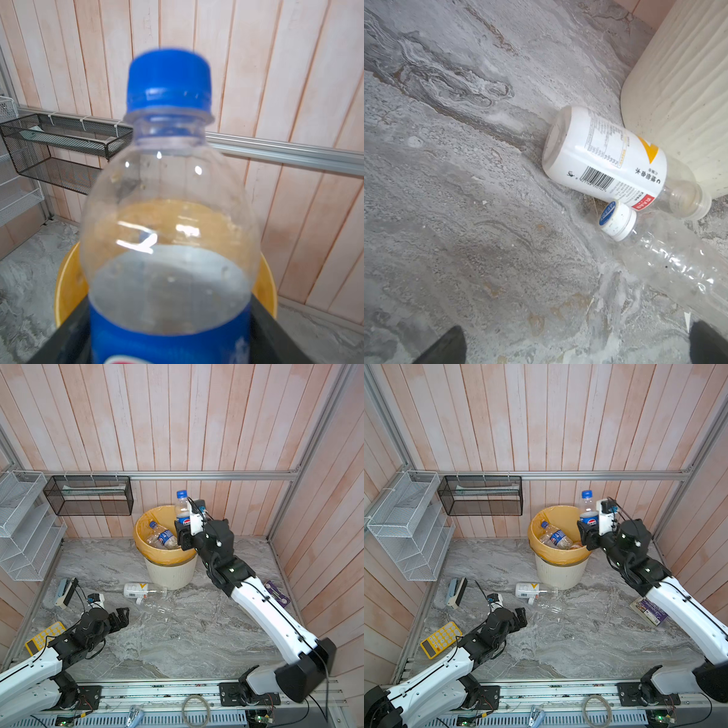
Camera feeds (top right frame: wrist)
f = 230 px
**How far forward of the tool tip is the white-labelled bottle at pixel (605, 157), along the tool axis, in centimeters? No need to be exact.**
12 cm

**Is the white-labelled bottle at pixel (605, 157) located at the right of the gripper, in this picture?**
Yes

